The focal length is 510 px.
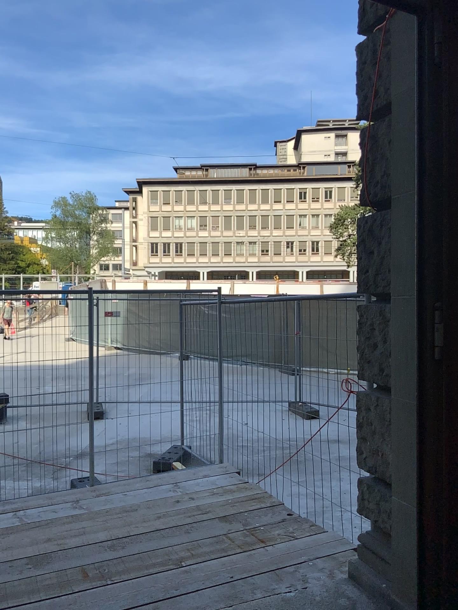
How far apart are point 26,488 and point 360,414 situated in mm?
3057

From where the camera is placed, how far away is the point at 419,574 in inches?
84.6

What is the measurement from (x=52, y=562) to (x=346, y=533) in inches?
96.2

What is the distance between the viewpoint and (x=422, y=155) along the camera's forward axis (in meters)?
2.10

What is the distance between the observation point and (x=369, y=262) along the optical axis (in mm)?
2816

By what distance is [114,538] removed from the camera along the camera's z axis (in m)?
3.45

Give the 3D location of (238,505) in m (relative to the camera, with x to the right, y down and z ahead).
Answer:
(0.08, 1.63, 4.01)

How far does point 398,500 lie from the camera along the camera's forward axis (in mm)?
2410

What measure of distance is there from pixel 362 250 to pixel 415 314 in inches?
33.8

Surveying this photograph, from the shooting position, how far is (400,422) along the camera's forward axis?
2285 mm

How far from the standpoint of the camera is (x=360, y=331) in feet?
9.57

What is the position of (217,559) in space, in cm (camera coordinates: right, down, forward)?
(-7, 164, 318)

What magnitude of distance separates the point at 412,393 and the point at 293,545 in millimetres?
1741

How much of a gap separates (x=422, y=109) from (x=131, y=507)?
11.2 feet

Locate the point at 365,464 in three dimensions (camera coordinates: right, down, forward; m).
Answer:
(0.78, 0.95, 2.90)

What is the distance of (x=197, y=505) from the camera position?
4004 millimetres

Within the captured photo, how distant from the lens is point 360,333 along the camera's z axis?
2.92m
